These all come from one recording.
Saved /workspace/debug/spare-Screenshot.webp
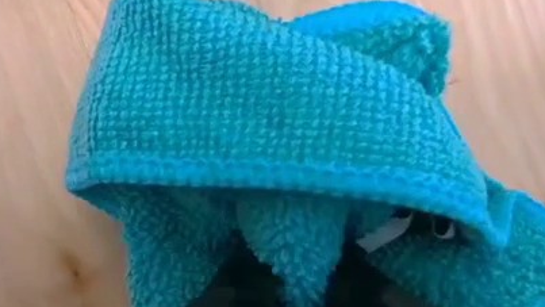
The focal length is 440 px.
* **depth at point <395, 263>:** 0.095 m
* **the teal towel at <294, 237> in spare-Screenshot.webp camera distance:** 0.078 m
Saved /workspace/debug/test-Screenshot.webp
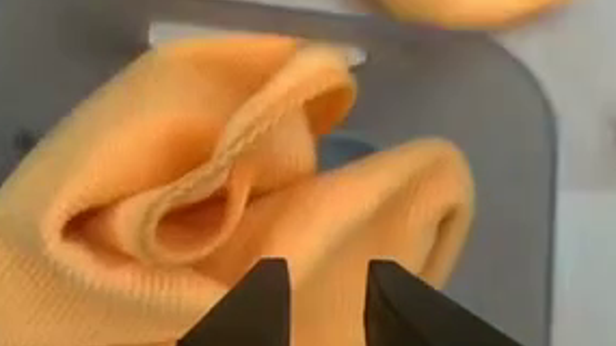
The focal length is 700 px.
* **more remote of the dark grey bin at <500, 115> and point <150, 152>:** the dark grey bin at <500, 115>
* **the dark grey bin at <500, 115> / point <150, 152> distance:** 0.143 m
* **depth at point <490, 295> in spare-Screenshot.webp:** 0.090 m
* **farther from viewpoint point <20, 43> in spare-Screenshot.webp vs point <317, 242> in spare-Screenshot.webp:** point <20, 43> in spare-Screenshot.webp
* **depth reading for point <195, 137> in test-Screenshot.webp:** 0.158 m
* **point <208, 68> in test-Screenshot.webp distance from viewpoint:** 0.161 m
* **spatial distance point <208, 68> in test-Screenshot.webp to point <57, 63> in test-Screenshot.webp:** 0.090 m
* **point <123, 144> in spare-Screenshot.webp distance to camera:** 0.076 m
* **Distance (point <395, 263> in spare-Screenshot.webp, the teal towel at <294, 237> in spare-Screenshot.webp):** 0.029 m
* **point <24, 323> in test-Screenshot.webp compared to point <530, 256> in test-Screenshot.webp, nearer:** point <24, 323> in test-Screenshot.webp
